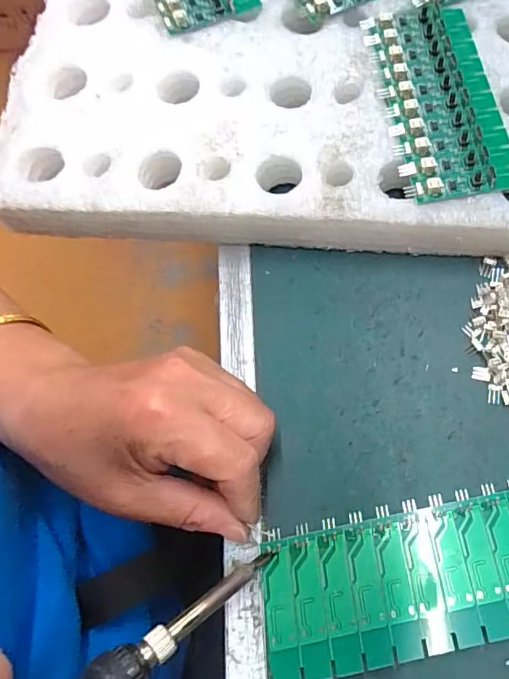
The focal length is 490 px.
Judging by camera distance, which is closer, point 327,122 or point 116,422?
point 116,422

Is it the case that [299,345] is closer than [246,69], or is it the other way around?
[299,345]

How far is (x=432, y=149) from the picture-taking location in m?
0.264

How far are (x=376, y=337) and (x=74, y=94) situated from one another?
23.9 cm

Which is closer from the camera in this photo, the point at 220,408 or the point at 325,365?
the point at 220,408

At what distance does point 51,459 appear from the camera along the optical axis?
0.236 metres

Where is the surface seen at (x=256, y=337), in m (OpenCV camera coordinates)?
(0.007, 0.001, 0.293)

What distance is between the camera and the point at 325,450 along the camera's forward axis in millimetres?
261

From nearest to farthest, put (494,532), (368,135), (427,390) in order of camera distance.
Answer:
(494,532)
(427,390)
(368,135)

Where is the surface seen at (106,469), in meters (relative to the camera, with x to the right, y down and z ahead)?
(-0.057, 0.057, 0.229)

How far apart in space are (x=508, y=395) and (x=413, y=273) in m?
0.092

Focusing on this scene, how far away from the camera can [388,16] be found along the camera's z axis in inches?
11.96

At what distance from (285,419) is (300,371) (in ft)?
0.092

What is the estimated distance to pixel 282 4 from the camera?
1.093ft

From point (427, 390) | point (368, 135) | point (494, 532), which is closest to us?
point (494, 532)

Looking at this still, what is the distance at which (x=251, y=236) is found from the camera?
11.95 inches

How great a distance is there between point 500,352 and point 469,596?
0.126 metres

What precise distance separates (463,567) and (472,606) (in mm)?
17

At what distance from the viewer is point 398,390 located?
260 millimetres

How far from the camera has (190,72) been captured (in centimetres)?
33.1

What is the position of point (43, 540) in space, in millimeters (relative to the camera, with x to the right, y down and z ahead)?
(-103, 108, 291)

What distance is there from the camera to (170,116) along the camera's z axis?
0.323 meters

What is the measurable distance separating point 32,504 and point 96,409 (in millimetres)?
94
